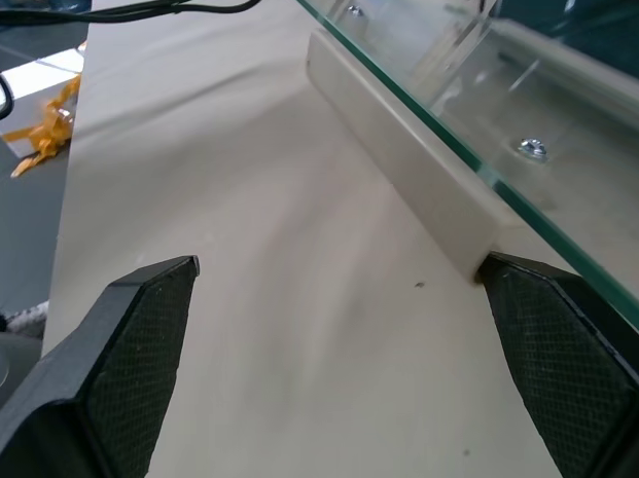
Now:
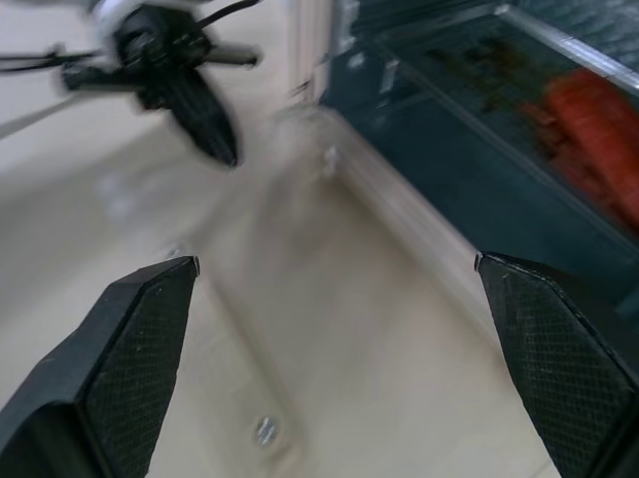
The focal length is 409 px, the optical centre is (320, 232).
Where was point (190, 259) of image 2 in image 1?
on the gripper
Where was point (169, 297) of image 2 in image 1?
on the gripper
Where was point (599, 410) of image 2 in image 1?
on the gripper
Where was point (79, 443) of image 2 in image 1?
on the gripper
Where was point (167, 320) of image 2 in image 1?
on the gripper
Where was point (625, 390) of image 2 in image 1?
on the gripper
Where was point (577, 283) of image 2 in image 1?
on the gripper
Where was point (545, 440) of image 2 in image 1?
on the gripper
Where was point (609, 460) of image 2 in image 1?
on the gripper
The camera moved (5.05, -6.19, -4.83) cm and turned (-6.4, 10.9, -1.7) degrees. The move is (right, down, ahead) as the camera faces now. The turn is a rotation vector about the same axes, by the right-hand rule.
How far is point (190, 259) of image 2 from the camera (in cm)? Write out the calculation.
Same point in image 1: it moves with the camera, so can't triangulate
Estimated depth ≈ 9.9 cm
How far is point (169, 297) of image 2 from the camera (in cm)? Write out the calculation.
Same point in image 1: it moves with the camera, so can't triangulate
Estimated depth ≈ 8.3 cm
